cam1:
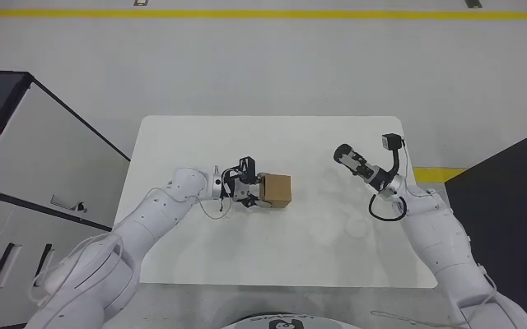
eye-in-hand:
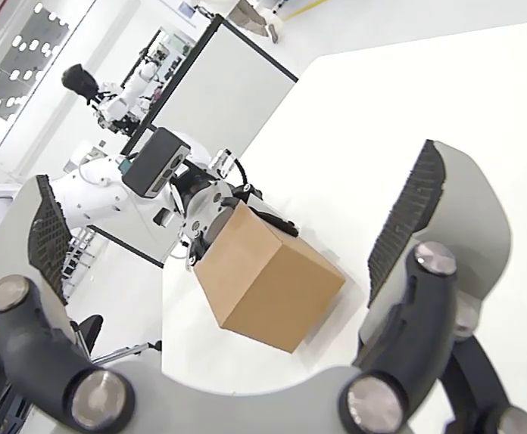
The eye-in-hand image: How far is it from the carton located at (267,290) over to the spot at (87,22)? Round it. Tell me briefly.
Approximately 5.75m.

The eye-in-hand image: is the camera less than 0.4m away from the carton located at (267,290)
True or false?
True

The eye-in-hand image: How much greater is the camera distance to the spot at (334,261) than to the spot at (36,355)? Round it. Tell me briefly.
The spot at (334,261) is farther by 0.32m.

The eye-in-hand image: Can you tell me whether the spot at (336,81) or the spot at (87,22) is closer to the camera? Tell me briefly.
The spot at (336,81) sits closer.

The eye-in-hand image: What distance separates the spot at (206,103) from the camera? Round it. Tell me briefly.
The camera is 0.98m from the spot at (206,103).

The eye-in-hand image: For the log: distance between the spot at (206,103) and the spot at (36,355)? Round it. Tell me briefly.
I'd say 0.98m.

